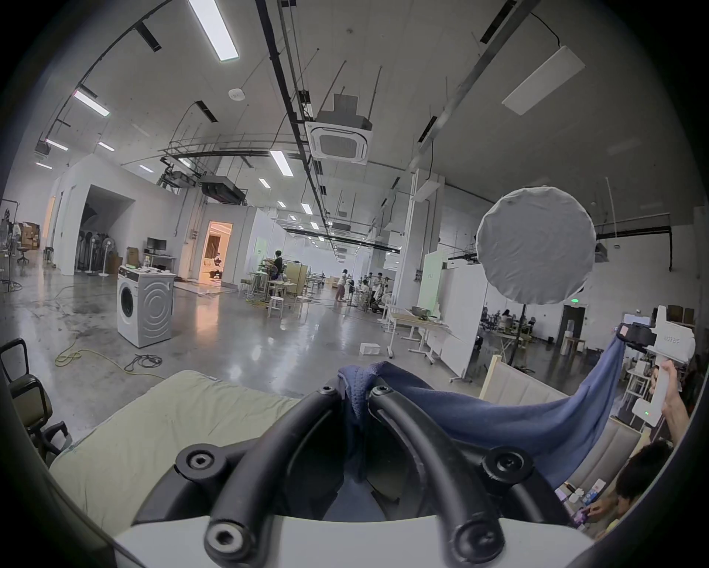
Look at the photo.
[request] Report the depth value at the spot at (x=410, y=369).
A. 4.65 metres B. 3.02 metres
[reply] B
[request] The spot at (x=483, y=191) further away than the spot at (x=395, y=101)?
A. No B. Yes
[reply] B
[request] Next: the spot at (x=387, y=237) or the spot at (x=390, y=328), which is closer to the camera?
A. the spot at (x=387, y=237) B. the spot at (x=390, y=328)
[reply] B
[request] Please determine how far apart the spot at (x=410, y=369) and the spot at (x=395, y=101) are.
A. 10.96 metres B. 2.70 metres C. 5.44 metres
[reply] C
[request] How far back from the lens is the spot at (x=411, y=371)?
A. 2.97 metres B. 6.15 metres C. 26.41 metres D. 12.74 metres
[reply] A
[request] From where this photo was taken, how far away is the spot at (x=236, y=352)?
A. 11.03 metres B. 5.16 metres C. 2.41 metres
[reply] C
